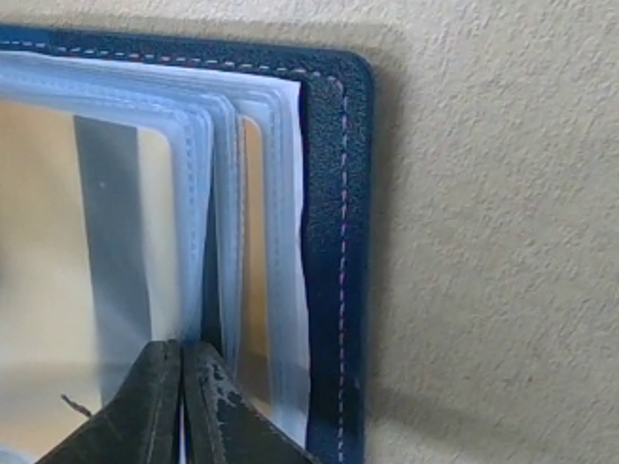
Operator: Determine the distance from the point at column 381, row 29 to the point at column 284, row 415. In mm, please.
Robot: 71
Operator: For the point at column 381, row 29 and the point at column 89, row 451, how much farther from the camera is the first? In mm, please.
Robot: 37
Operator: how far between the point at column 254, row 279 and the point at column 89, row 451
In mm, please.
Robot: 58
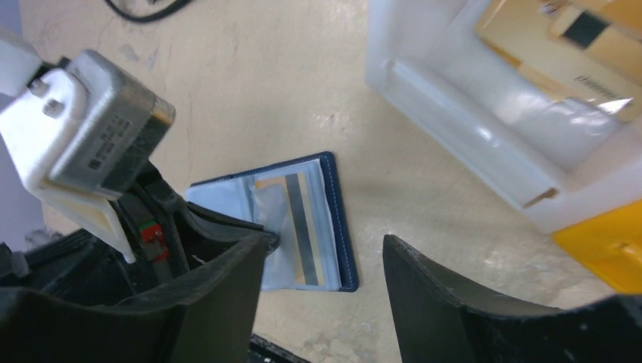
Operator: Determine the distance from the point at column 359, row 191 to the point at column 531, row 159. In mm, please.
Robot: 112
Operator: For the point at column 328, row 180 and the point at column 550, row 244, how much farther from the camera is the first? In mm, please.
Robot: 62
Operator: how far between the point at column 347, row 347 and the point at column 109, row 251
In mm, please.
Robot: 184
